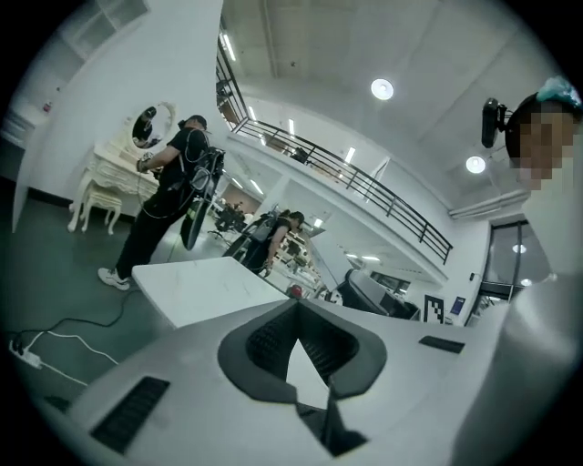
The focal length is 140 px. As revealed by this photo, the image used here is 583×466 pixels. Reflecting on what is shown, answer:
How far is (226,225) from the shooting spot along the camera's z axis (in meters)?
4.170

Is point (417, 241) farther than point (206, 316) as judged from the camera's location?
Yes

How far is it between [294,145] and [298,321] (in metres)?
4.468

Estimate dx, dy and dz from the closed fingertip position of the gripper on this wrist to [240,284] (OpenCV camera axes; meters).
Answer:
(-0.277, 0.215, 0.538)

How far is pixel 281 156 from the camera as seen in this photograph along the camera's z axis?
318.0 cm

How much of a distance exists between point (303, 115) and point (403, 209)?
4673 millimetres

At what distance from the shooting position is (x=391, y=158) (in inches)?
135.33

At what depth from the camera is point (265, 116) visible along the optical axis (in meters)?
5.175

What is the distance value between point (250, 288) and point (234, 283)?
0.335 ft

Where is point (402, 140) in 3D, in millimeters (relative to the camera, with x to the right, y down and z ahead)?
(3170, -2681, 2999)

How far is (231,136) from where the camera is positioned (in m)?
3.334

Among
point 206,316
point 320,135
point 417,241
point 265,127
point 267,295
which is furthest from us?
point 320,135

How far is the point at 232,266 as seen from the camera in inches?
31.10

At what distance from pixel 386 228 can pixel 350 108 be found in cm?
367.0

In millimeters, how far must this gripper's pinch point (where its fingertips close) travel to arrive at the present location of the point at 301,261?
3161

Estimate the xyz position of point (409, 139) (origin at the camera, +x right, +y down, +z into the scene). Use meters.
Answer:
(3.378, -2.703, 2.888)

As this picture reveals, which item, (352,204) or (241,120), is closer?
(352,204)

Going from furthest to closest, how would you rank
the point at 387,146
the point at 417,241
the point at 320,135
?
1. the point at 320,135
2. the point at 387,146
3. the point at 417,241

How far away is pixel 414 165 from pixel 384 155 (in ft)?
3.277

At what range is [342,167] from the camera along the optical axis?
3.396m

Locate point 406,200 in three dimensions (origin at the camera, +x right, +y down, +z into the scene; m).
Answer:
(3.174, -0.874, 3.223)

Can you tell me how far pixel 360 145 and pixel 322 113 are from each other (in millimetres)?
1705

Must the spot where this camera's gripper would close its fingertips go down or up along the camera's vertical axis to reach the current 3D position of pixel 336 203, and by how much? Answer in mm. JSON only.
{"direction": "up", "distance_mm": 702}

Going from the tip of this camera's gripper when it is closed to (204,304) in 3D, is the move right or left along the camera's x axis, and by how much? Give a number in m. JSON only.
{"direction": "left", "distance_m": 0.290}

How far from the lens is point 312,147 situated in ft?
11.447

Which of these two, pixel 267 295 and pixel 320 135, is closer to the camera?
pixel 267 295

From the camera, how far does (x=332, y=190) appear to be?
3.067m
